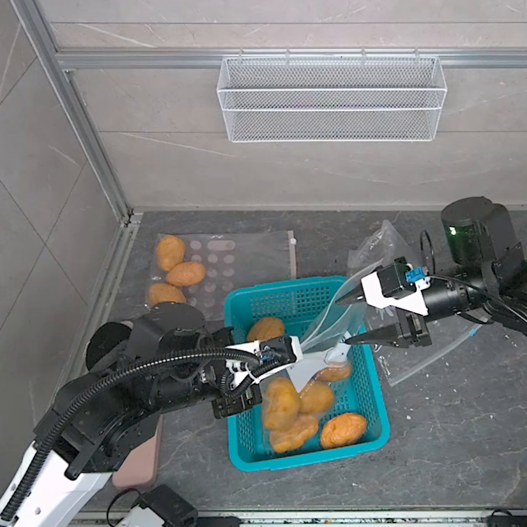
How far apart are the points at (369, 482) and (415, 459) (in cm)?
9.4
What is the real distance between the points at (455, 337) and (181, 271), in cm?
61.9
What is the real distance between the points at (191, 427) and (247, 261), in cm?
40.4
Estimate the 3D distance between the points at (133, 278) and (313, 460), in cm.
61.9
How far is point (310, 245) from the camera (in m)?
1.159
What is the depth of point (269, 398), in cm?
80.4
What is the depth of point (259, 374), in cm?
49.6
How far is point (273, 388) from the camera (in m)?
0.816
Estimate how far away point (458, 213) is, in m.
0.514
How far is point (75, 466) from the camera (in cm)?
40.3
